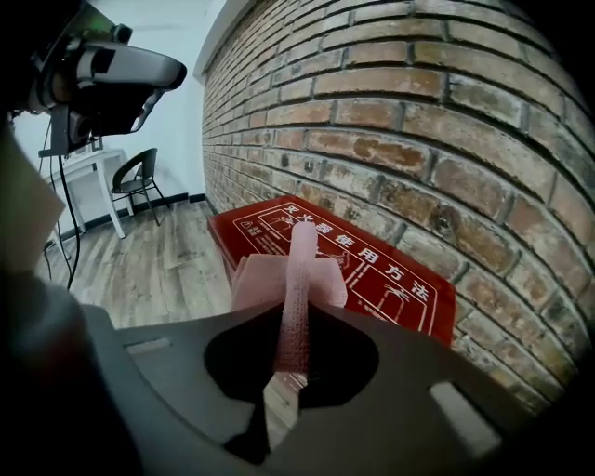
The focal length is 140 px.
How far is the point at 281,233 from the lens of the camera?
19.6 cm

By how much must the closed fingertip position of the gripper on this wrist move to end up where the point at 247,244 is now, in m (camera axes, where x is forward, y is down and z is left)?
(0.067, -0.039, 0.056)

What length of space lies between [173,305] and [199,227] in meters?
0.734

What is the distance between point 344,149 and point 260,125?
1.050 feet

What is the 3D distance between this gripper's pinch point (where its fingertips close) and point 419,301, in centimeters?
14.2

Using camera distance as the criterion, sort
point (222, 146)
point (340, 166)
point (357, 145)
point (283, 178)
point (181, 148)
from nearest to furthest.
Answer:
1. point (357, 145)
2. point (340, 166)
3. point (283, 178)
4. point (222, 146)
5. point (181, 148)

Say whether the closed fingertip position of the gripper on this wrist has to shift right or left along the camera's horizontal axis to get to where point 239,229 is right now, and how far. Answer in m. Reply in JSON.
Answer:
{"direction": "left", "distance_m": 0.078}

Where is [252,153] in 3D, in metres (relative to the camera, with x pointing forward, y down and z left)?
(0.456, -0.288, 0.161)

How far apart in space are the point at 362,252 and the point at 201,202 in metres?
1.862

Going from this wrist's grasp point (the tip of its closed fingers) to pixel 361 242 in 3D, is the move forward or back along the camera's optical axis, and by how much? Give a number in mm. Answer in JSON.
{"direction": "forward", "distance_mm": 86}

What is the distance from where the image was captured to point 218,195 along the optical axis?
1008 mm

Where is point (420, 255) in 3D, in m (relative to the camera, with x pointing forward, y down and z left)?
(0.176, 0.034, -0.193)

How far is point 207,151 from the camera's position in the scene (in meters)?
1.015

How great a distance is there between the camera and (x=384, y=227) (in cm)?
21.2

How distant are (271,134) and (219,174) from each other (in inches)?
26.47

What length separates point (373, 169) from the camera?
199mm

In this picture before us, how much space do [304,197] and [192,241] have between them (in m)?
1.006

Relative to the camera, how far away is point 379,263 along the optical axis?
6.24 inches

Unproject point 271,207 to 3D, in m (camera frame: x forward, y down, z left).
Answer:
(0.258, -0.048, 0.049)

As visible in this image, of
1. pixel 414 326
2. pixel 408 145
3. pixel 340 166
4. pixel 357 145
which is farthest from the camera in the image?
pixel 340 166

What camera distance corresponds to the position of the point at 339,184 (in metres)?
0.253

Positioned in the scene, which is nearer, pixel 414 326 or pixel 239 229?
pixel 414 326

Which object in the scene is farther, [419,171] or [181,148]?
[181,148]

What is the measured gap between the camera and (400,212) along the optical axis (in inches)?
7.35

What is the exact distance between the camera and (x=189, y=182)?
1.365 meters

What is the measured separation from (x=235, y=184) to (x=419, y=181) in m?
0.712

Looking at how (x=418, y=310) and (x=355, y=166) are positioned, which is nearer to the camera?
(x=418, y=310)
